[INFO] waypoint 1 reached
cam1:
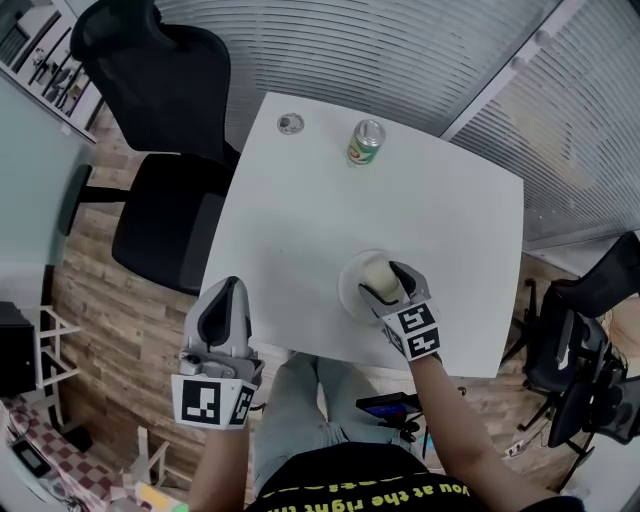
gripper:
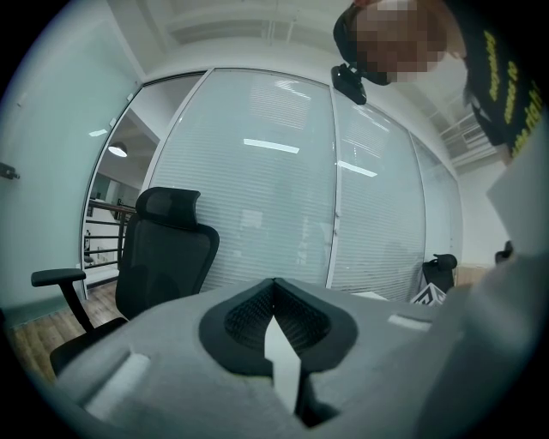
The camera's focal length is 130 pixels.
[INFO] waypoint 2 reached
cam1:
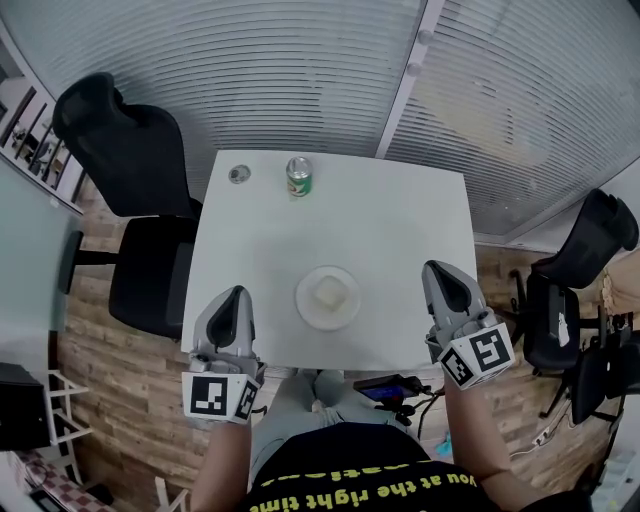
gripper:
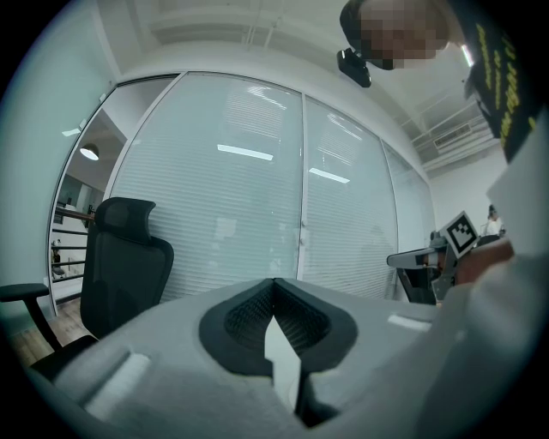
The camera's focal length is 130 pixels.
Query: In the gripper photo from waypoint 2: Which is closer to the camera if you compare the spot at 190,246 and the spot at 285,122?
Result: The spot at 190,246 is closest.
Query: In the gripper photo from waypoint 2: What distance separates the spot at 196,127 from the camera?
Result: 23.7 inches.
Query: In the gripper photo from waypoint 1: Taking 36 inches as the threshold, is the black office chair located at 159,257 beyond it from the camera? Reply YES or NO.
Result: NO.
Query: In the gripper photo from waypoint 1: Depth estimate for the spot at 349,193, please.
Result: I'd say 28.0 inches.
